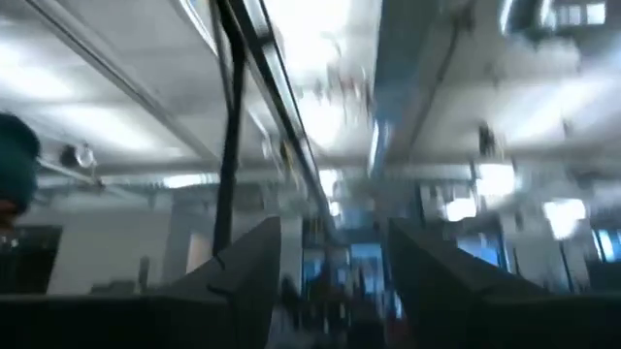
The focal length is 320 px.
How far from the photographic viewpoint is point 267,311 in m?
0.082

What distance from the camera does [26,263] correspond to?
4028 mm

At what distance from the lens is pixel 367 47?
2.243 metres

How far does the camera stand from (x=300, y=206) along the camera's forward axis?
4.475 metres

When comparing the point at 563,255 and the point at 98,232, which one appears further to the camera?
the point at 98,232

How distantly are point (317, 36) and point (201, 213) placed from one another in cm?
338.9

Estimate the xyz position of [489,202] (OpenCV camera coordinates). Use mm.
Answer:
(2343, 333, 4026)

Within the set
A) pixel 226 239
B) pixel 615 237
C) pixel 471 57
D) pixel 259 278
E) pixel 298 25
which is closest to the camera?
pixel 259 278

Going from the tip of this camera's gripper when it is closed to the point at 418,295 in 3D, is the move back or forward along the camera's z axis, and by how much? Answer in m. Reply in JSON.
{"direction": "back", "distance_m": 0.025}

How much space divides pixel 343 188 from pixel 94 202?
355.5 centimetres

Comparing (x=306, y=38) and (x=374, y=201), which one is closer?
(x=306, y=38)

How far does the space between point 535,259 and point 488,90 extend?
7.995ft

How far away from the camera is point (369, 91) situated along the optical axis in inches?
106.35

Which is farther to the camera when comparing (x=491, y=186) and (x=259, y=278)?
(x=491, y=186)

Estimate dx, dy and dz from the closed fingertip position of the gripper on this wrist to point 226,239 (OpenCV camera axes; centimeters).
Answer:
(-21.4, 14.2, 68.3)

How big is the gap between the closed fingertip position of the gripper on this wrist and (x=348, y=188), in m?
4.124

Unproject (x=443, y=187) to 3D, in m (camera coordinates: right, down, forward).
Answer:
(1.777, 0.148, 4.090)

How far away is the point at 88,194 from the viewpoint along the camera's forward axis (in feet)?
14.795

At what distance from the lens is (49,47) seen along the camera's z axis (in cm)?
227.9

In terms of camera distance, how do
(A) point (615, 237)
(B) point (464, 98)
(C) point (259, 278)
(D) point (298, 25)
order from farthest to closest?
(A) point (615, 237) > (B) point (464, 98) > (D) point (298, 25) > (C) point (259, 278)

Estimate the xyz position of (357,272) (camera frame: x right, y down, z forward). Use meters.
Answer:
(0.578, 1.119, 3.638)

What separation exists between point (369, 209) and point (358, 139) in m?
1.139

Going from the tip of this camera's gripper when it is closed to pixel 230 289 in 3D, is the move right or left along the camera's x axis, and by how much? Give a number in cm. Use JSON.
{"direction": "left", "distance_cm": 2.5}

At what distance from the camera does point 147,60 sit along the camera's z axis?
2354 millimetres

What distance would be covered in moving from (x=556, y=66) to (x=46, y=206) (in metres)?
6.056

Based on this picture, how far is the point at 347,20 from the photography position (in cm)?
202.5

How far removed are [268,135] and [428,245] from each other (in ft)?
11.585
